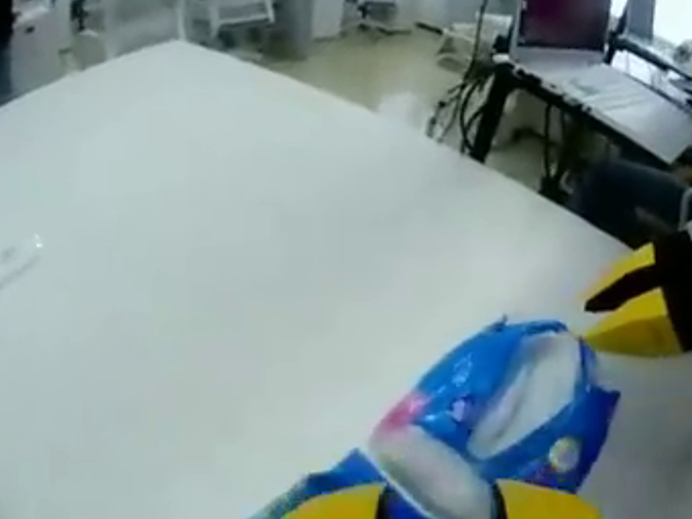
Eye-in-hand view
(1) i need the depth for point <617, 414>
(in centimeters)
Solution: Roughly 24.2 centimeters.
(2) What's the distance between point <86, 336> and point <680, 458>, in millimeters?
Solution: Roughly 439 millimeters.
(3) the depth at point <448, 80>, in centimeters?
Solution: Roughly 302.4 centimeters.
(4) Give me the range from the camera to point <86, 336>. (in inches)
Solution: Roughly 10.7 inches.
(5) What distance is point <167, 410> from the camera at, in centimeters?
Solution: Roughly 23.7 centimeters.
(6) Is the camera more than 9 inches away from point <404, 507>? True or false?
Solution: False.
